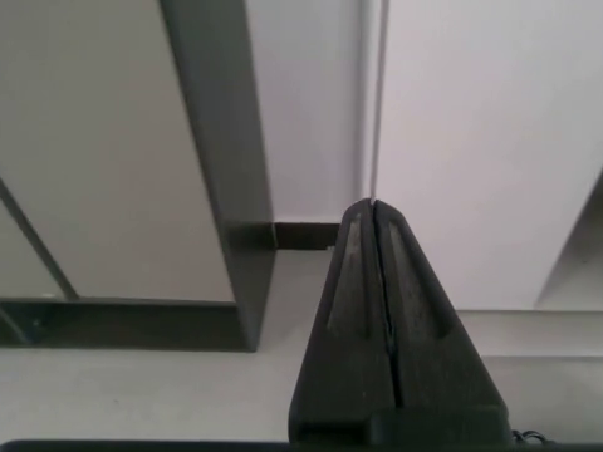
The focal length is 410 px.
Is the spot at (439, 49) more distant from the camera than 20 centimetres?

yep

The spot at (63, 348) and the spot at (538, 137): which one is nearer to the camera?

The spot at (538, 137), I think.

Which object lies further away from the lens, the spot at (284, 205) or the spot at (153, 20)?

My answer is the spot at (284, 205).

